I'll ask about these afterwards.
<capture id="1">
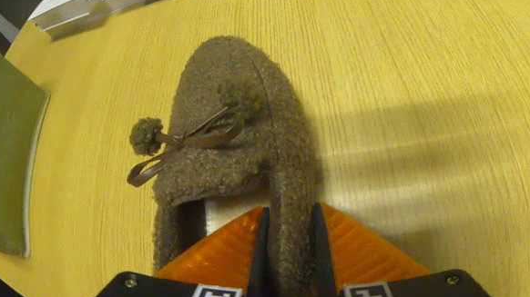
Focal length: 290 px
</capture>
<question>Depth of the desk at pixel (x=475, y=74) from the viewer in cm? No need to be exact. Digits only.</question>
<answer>16</answer>
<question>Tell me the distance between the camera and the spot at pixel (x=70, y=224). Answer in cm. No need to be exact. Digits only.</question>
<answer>22</answer>
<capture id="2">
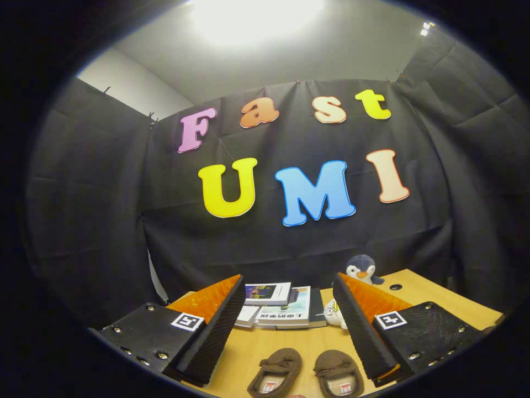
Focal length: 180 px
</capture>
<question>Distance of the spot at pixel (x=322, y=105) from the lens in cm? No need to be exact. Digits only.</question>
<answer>77</answer>
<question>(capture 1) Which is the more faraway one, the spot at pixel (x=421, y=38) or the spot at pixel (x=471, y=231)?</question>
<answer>spot at pixel (x=421, y=38)</answer>
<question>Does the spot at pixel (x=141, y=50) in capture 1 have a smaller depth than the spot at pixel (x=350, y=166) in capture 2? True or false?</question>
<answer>True.</answer>
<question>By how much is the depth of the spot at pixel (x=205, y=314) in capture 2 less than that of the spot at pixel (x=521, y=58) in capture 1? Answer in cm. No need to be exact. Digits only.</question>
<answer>7</answer>
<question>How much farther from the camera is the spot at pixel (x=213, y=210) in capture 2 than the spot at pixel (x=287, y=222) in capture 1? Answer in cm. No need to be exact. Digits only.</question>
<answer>70</answer>
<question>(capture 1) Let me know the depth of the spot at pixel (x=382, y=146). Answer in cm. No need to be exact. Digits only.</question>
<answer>17</answer>
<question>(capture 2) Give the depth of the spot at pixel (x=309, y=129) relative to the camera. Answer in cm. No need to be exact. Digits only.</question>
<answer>77</answer>
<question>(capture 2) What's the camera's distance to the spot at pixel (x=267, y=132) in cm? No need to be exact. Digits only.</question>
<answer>81</answer>
